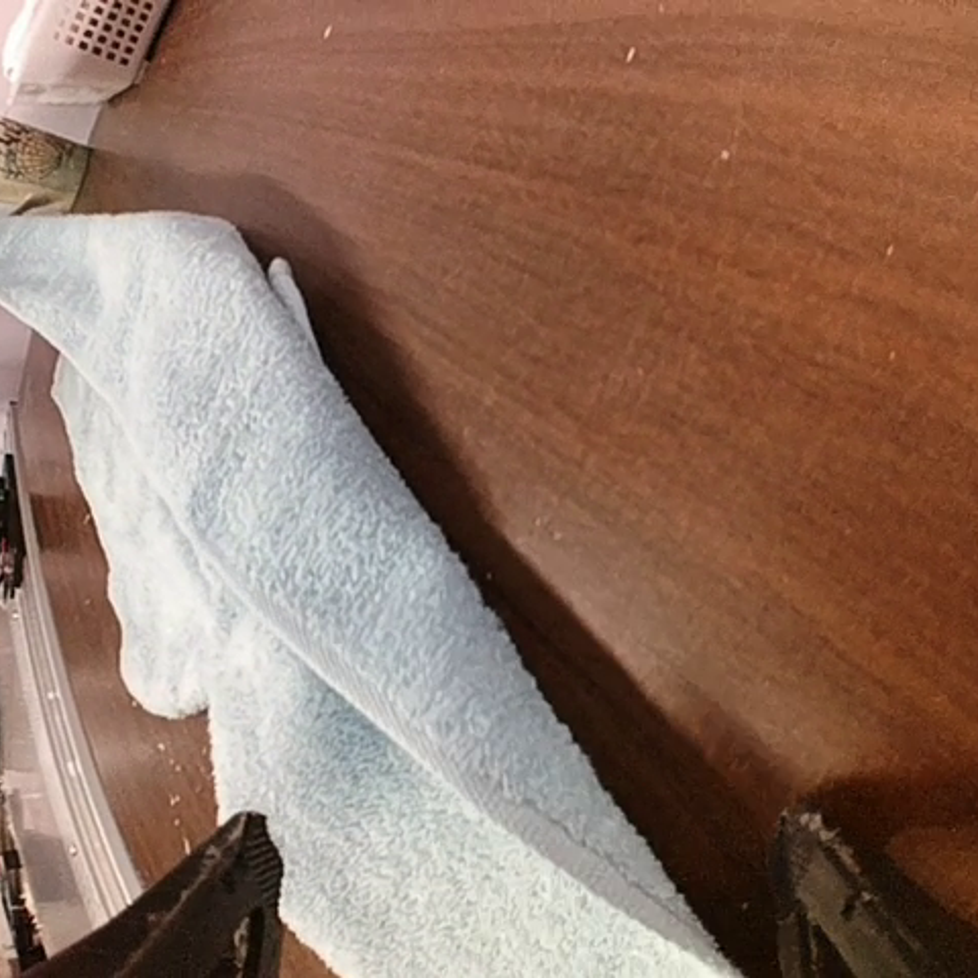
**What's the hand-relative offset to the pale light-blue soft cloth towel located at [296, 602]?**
5 centimetres to the left / 1 centimetre up / 5 centimetres forward.

